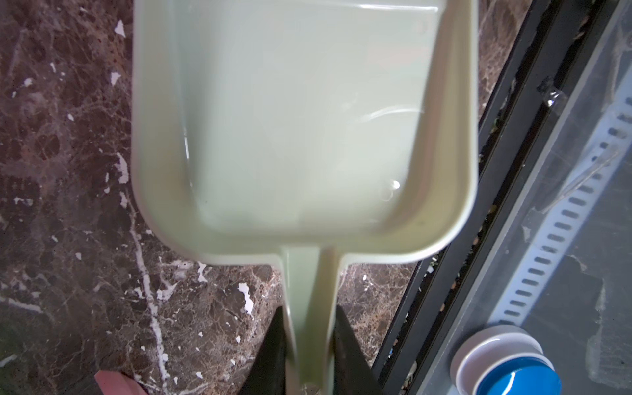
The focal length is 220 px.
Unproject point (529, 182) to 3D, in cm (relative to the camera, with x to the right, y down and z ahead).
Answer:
(18.0, -0.6, 18.1)

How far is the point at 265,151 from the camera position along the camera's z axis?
0.308 feet

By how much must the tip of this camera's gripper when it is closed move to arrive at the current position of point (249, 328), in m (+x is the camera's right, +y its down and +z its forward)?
(-0.055, 0.067, 0.110)

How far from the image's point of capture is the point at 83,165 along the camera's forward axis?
16.0 centimetres

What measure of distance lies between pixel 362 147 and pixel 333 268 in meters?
0.048

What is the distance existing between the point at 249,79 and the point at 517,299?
28.9 centimetres

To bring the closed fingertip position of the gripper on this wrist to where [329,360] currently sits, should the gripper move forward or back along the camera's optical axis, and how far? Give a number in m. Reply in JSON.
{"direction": "back", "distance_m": 0.021}

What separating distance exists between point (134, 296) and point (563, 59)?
37.8 centimetres

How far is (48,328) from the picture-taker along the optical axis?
191 millimetres

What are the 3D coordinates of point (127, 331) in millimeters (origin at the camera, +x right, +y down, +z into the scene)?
(-162, 117, 197)

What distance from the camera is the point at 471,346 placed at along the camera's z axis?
0.693ft

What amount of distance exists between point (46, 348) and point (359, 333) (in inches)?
11.11

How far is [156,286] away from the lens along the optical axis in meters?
0.188

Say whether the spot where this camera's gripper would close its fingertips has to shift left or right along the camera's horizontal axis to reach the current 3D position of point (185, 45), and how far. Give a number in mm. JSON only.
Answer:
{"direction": "left", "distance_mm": 50}

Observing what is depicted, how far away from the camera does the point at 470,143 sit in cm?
8.1

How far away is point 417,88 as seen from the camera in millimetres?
94

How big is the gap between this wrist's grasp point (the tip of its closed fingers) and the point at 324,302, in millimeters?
23

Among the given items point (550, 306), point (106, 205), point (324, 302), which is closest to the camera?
point (324, 302)

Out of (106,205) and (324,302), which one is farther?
(106,205)

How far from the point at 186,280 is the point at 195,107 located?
0.498ft

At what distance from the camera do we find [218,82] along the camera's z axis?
0.093 metres

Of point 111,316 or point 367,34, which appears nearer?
point 367,34

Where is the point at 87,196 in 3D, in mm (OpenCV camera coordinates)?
(-166, 4, 166)

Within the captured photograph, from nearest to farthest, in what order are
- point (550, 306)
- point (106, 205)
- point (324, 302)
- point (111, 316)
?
1. point (324, 302)
2. point (106, 205)
3. point (111, 316)
4. point (550, 306)

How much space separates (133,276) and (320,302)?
0.187m

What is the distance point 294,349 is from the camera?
75 millimetres

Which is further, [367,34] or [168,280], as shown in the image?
[168,280]
